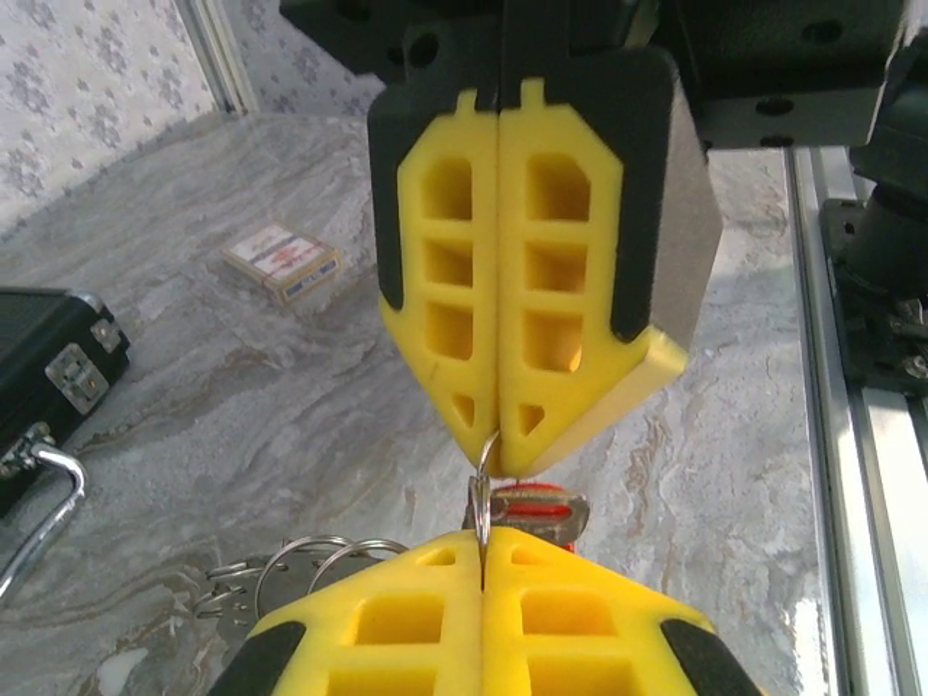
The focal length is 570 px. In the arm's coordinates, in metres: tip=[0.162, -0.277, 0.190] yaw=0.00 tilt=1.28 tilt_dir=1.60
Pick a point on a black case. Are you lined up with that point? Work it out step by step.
Black case: pixel (63, 341)
Where the gripper would land, going straight down: below the picture
Offset right in the picture: about -0.262 m
Offset up in the picture: about 0.209 m
Picture right, in the arm's axes = (cos(yaw), sin(yaw)) = (cos(0.00), sin(0.00)) = (1.000, 0.000)
Picture up, in the arm's axes = (-sin(yaw), cos(yaw)) = (0.000, 1.000)
Move = offset right * picture right + offset up * picture up = -0.262 * (1.000, 0.000) + 0.209 * (0.000, 1.000) = (-0.262, 0.209) m
Target = tip + move = (0.162, -0.277) + (-0.262, 0.209) = (-0.100, -0.068) m
Distance to move = sqrt((-0.262)^2 + 0.209^2) = 0.335 m
Lined up (within 0.02 m)? 0.335 >= 0.02, so no
